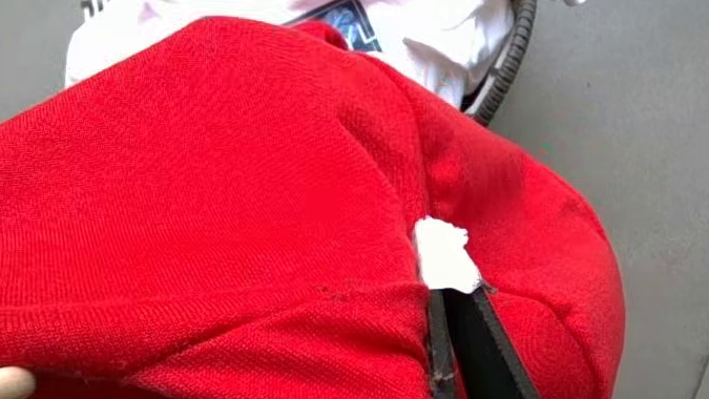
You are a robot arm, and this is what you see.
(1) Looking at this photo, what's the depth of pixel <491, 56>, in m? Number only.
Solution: 0.514
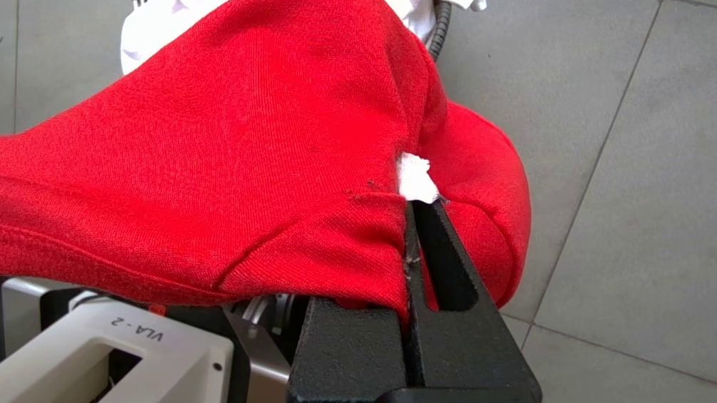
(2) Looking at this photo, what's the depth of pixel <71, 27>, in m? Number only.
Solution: 0.961
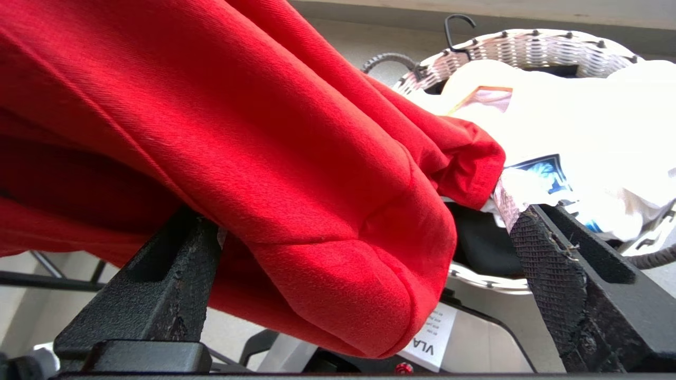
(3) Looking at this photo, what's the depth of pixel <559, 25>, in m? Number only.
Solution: 0.731
